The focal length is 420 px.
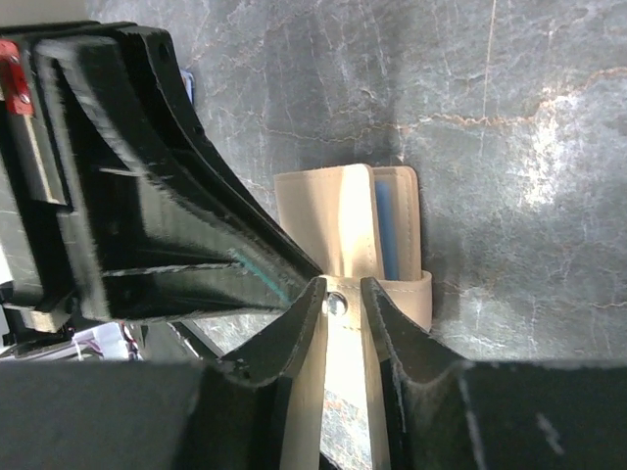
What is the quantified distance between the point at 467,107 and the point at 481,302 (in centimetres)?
6.7

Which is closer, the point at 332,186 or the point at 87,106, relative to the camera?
the point at 87,106

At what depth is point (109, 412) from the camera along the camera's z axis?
0.106ft

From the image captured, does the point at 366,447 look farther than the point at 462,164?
Yes

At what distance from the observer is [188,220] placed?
0.15 m

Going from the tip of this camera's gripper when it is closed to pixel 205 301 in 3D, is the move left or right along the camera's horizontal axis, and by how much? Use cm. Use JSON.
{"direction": "left", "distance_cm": 5.4}

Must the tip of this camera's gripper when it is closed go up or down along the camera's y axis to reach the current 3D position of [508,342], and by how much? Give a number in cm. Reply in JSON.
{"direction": "down", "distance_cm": 1.9}

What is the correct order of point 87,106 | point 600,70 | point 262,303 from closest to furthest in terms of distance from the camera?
point 600,70 → point 87,106 → point 262,303

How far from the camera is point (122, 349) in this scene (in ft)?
2.05

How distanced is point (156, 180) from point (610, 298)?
0.14 meters

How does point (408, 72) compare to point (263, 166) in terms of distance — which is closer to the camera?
point (408, 72)

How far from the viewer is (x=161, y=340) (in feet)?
1.63

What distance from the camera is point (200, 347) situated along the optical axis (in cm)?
40.3

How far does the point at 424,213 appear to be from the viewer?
15.7 cm

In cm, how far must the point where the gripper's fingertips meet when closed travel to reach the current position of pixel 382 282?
1.7

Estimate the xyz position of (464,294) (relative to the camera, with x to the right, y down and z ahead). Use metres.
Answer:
(0.055, 0.022, 0.150)

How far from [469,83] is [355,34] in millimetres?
56

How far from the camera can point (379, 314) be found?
0.338 feet

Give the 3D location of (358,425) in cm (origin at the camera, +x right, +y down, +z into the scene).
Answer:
(2.4, 10.3, 22.6)

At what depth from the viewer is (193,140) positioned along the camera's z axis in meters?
0.17

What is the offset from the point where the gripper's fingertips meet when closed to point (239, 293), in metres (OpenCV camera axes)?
(-0.040, 0.005, 0.021)

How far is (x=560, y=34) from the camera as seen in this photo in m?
0.11

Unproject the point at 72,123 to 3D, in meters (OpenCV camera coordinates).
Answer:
(-0.069, -0.032, 0.127)

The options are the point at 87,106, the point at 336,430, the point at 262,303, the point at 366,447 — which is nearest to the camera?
the point at 87,106

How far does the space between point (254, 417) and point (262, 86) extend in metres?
0.20
